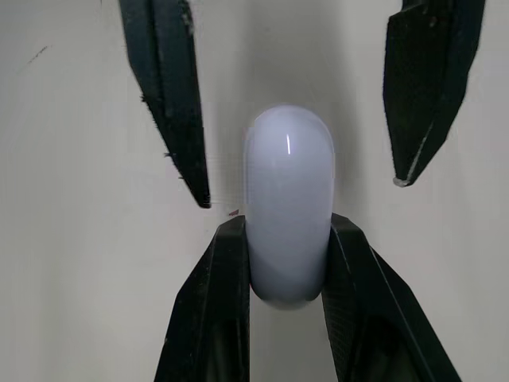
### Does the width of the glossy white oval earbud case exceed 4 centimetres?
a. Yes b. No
b

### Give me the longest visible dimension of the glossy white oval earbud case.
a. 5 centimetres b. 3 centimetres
a

